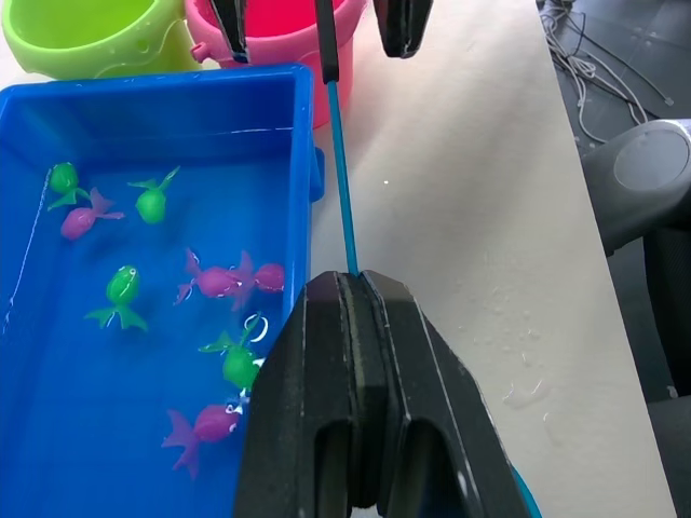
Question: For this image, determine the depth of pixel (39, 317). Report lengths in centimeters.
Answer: about 24.8 cm

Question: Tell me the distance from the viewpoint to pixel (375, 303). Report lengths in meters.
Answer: about 0.072 m

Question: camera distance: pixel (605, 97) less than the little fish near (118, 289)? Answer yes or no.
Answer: no

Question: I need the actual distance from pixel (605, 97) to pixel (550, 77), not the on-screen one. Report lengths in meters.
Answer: about 0.935 m

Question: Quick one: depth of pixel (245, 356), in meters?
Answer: about 0.218 m

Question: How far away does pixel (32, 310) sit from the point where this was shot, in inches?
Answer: about 9.8 in

